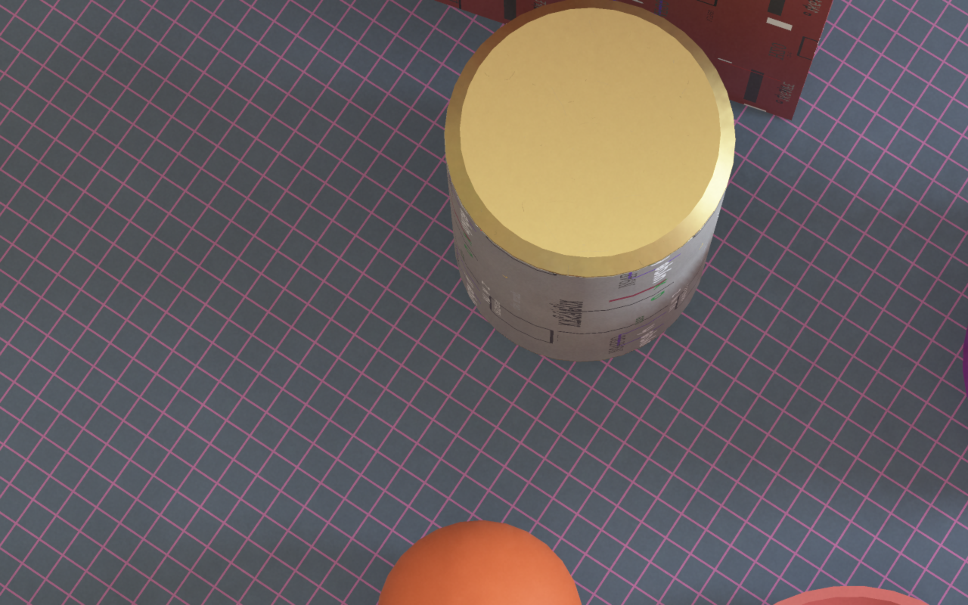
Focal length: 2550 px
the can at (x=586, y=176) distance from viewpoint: 64.2 cm
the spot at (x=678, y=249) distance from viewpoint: 64.3 cm
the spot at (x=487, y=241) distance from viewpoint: 64.8 cm
